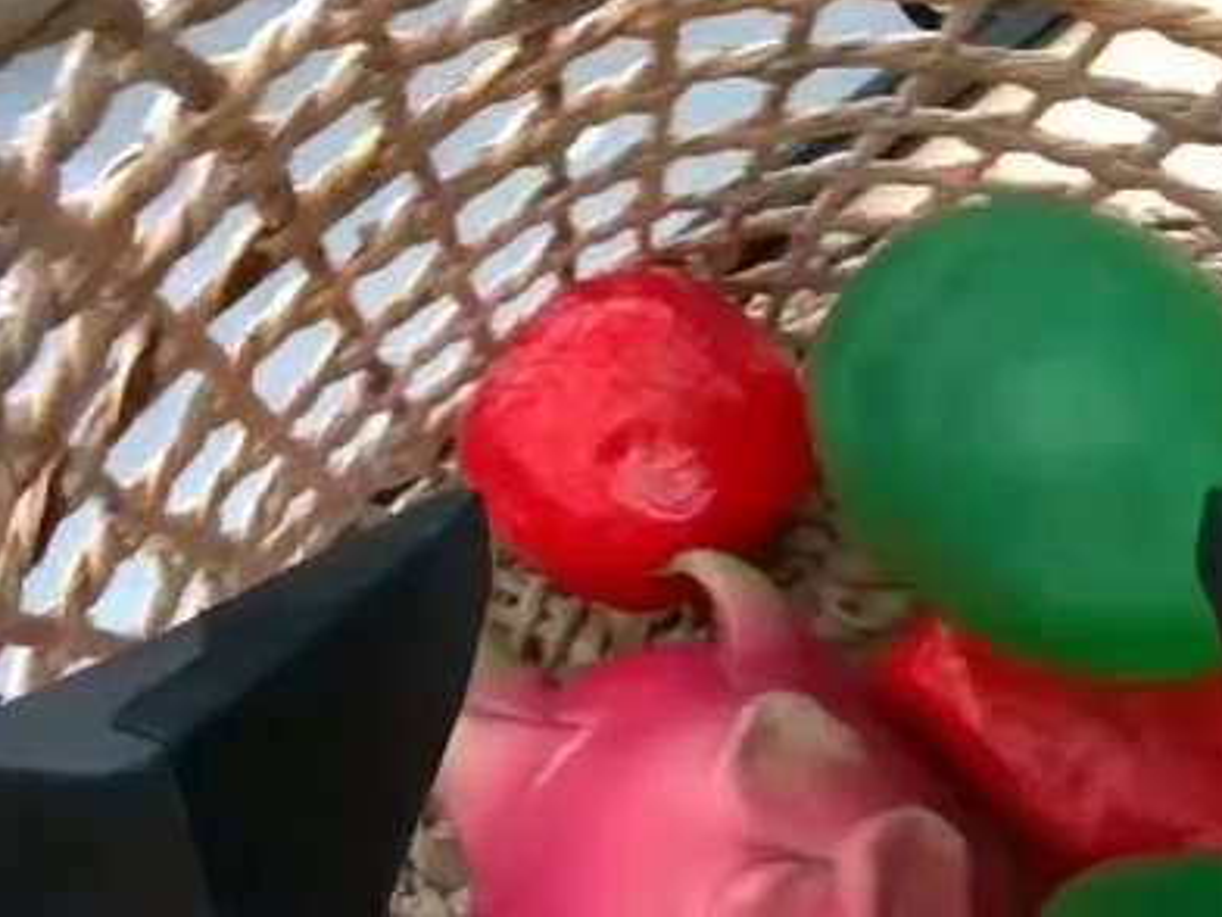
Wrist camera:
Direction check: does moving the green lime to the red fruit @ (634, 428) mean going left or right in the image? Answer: Left
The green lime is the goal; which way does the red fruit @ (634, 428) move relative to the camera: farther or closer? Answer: Closer
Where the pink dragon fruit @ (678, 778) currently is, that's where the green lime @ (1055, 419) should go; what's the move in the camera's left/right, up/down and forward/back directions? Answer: Left: 0.055 metres, down: 0.058 metres, forward: 0.015 metres
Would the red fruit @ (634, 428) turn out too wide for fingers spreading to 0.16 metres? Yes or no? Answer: No
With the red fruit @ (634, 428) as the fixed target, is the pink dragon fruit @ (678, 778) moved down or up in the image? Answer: Up
